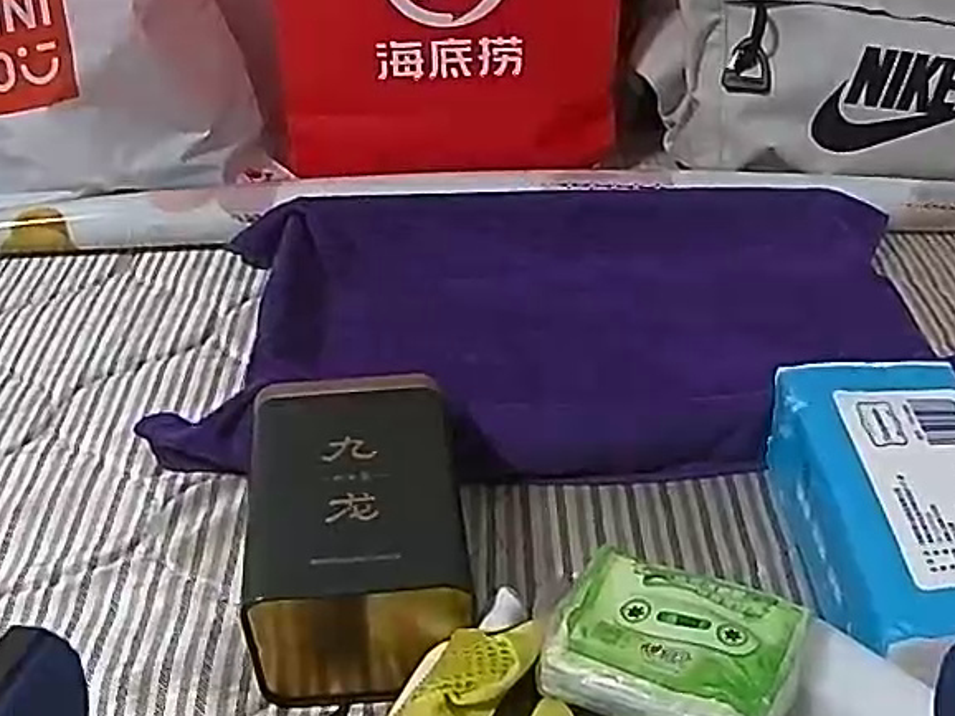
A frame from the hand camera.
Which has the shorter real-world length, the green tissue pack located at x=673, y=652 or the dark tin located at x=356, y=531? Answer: The green tissue pack
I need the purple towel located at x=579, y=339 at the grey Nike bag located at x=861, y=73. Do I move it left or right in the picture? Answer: Right
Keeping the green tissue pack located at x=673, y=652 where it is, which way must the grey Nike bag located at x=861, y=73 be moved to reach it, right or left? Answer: Left
